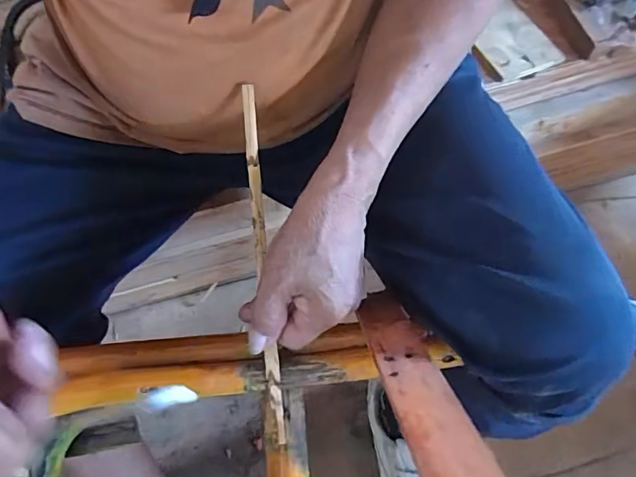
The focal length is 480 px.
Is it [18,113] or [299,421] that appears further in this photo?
[18,113]

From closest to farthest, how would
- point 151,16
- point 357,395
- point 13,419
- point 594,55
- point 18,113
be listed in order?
point 13,419 → point 151,16 → point 18,113 → point 594,55 → point 357,395

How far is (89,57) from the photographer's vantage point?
33.9 cm

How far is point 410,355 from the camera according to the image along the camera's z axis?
0.301 metres

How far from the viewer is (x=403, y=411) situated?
25.2 centimetres

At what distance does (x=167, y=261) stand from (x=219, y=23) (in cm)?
40.5

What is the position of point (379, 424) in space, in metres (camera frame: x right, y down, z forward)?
(0.078, 0.239, 0.614)

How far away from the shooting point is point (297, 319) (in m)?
0.317

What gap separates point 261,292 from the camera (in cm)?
31.1

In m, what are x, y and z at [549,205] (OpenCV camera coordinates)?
(0.151, -0.022, 0.311)

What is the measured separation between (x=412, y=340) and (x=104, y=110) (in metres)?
0.311

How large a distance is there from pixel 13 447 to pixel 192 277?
0.499 metres

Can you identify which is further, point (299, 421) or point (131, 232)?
point (131, 232)

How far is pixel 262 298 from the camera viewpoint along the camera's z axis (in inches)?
12.19

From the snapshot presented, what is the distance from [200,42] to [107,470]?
0.402 m

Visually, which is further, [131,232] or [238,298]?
[238,298]

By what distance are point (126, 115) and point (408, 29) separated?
232 millimetres

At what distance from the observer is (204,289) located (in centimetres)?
76.3

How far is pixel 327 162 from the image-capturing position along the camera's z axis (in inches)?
12.64

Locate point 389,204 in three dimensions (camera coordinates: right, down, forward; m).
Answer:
(0.055, -0.026, 0.367)

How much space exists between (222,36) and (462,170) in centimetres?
18.7

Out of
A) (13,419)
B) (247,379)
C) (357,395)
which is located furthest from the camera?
(357,395)

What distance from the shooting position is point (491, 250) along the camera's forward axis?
0.317 m
